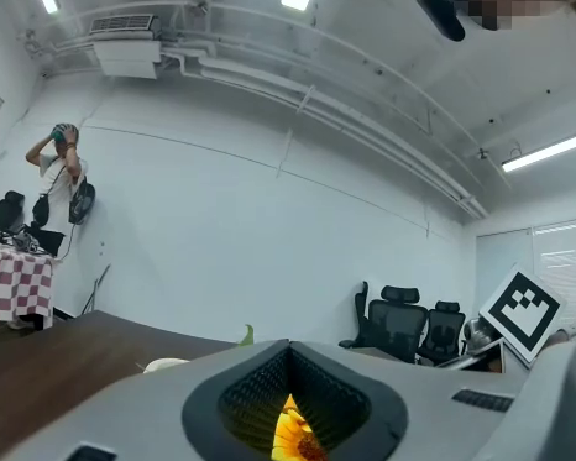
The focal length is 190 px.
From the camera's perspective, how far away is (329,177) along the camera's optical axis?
208.7cm

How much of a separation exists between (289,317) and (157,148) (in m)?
2.157

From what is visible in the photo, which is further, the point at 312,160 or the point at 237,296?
the point at 312,160

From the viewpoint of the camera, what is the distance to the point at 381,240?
2126mm

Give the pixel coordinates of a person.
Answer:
[62, 177]

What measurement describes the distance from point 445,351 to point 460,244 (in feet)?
6.779

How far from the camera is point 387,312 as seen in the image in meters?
1.388

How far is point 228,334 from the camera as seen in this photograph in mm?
1510

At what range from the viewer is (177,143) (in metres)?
1.692

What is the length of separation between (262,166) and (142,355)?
6.038 ft

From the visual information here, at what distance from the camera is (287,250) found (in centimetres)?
179.9

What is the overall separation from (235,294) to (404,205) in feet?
8.014

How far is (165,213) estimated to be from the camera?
1.557 metres

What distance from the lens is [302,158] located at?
2035 millimetres

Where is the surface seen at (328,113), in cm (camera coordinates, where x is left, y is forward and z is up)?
(-40.1, 172.9, 120.5)

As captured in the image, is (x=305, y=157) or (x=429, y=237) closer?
(x=305, y=157)

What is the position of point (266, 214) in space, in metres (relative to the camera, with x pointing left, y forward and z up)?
(0.211, 1.811, 0.158)

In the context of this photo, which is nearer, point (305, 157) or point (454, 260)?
point (305, 157)
